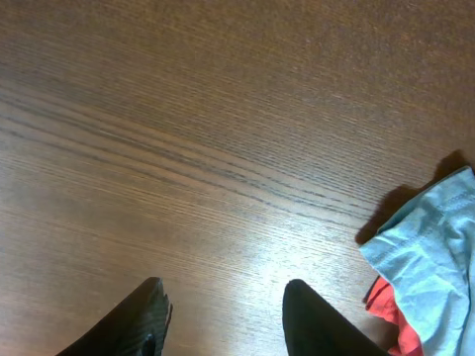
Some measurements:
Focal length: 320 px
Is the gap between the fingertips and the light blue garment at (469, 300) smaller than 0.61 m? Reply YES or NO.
YES
